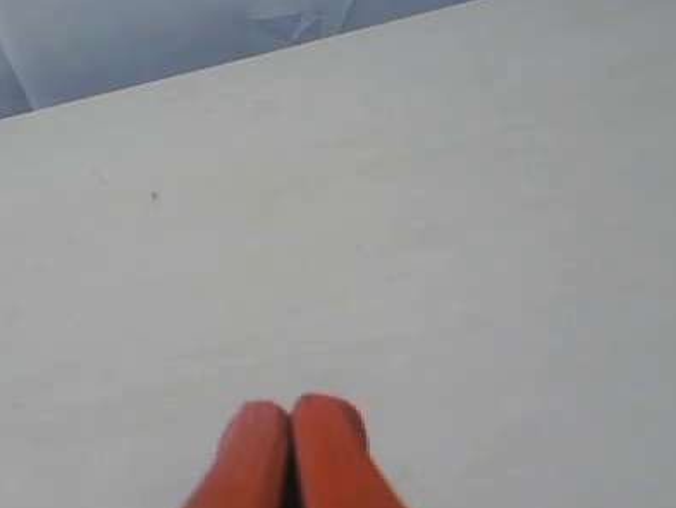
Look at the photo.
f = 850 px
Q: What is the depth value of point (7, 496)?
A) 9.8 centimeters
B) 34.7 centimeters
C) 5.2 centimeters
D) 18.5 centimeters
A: B
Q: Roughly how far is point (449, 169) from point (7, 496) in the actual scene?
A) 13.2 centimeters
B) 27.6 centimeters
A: B
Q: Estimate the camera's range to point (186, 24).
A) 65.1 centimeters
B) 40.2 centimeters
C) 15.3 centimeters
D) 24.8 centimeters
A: A
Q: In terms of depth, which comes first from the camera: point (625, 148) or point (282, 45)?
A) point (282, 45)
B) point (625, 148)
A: B
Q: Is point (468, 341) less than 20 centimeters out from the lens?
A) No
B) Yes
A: A
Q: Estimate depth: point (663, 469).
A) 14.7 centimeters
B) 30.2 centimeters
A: B
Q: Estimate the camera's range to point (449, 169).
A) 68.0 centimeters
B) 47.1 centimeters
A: B
